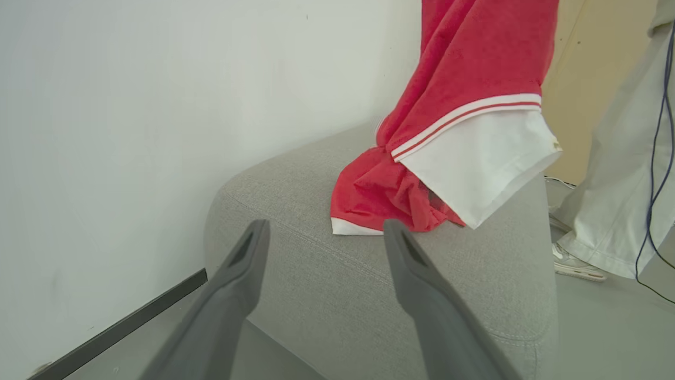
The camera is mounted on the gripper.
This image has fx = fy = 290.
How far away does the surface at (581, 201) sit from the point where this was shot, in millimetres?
Approximately 876 mm.
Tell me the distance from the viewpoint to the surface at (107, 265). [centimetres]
Around 47 cm.
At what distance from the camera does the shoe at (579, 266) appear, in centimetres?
Approximately 91 cm.
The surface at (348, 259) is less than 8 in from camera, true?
No.
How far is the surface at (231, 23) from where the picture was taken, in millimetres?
That's 486 mm.
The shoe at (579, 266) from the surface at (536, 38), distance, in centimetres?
I get 97 cm.
